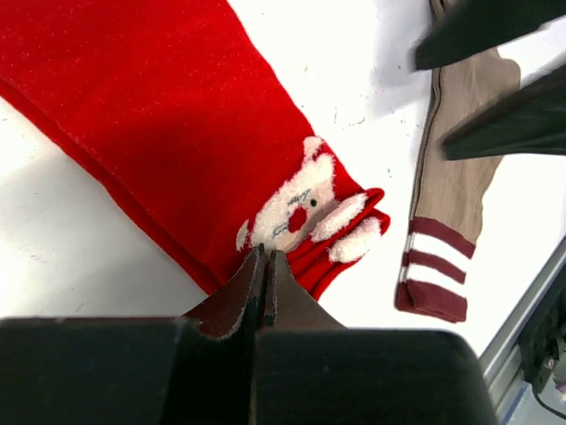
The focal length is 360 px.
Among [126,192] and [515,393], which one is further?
[515,393]

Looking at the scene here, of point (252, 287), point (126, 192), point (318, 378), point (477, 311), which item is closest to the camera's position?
point (318, 378)

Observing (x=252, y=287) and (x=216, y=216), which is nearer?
(x=252, y=287)

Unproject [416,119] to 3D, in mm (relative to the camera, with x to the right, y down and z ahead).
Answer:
(83, -58, 221)

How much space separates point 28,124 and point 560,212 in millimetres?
486

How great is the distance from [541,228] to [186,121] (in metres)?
0.382

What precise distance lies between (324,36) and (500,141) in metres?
0.096

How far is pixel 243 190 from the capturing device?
0.460ft

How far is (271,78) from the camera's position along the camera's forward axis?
0.488ft

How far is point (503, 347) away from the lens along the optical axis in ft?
1.027

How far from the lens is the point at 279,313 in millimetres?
82

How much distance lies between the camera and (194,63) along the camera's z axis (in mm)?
130

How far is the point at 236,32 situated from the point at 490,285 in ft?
0.917

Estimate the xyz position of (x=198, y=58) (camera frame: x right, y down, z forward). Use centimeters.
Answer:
(-3.1, -5.6, 13.1)

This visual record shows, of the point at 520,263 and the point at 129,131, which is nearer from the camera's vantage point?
the point at 129,131

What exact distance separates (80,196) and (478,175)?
0.253 metres

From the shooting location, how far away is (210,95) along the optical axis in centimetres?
13.3

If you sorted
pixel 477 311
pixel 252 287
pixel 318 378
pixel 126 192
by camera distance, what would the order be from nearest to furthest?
pixel 318 378, pixel 252 287, pixel 126 192, pixel 477 311

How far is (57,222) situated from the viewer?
4.38 inches

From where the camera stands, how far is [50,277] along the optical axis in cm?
11.1

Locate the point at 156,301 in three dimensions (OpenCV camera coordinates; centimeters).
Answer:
(-4.6, 3.3, 13.0)

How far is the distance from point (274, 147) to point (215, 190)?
3.3 centimetres

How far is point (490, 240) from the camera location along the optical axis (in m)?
0.291
